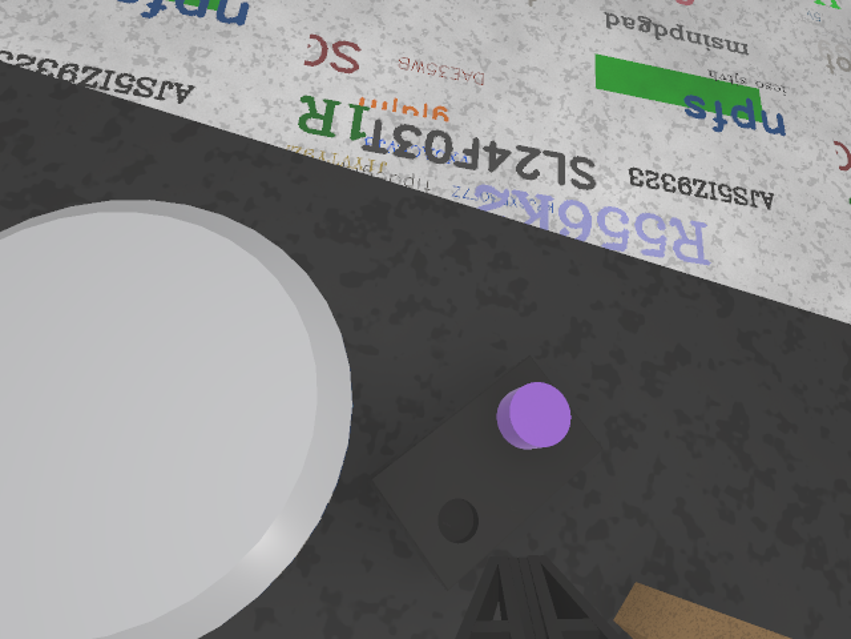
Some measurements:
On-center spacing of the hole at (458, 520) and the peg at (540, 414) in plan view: 4.0 cm
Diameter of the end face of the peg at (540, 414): 2.0 cm
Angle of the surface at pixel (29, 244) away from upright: 90 degrees
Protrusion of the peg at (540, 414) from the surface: 1.4 cm
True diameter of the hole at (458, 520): 1.3 cm
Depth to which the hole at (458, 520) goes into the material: 0.6 cm
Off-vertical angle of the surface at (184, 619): 45 degrees
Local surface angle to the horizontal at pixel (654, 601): 90 degrees
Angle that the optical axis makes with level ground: 70 degrees
